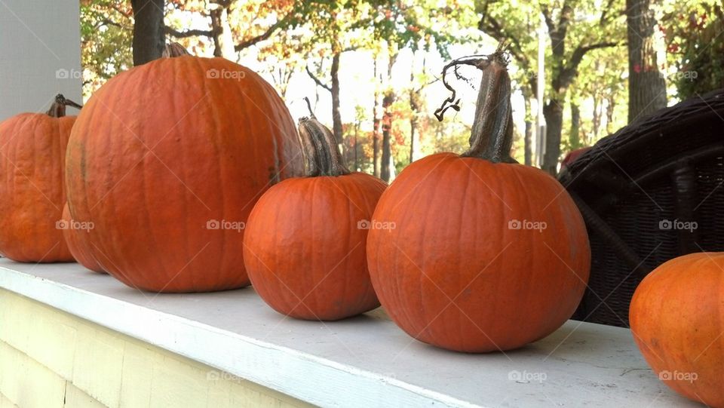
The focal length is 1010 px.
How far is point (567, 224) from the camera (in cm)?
108.7
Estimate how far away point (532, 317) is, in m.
1.061
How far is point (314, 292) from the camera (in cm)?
122.8
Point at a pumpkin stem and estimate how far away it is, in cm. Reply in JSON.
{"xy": [486, 108], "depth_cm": 110.8}
